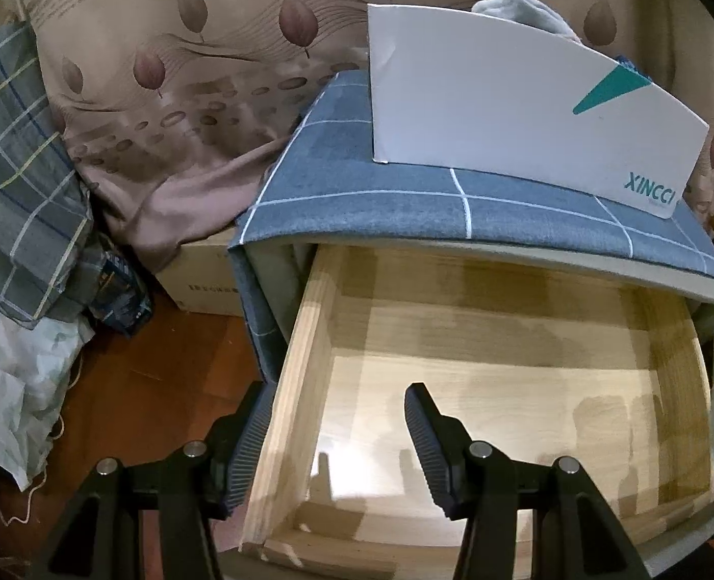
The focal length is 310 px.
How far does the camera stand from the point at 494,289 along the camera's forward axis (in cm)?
30.1

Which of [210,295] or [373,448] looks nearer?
[373,448]

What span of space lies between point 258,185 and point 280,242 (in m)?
0.40

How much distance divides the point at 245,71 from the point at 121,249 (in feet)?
1.66

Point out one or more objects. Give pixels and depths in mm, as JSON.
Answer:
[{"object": "blue checked cloth", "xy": [444, 207], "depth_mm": 161}, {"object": "cardboard box", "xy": [200, 273], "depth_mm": 536}, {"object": "white box", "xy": [521, 121], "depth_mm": 161}]

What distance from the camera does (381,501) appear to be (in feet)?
0.63

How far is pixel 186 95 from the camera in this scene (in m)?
0.39

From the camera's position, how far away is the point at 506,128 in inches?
6.60

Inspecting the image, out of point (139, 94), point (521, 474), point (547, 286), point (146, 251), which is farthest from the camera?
point (146, 251)

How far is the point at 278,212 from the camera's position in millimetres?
172

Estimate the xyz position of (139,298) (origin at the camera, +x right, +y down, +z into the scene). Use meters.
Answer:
(-0.521, 0.015, 0.627)

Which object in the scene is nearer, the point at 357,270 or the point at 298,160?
the point at 298,160

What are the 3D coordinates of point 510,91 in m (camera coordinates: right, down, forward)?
(0.095, -0.121, 0.146)

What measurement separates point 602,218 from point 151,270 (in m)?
0.70

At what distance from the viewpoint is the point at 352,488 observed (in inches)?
7.81

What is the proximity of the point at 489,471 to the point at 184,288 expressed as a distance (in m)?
0.66

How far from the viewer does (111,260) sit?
0.52 m

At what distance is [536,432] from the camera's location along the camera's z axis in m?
0.21
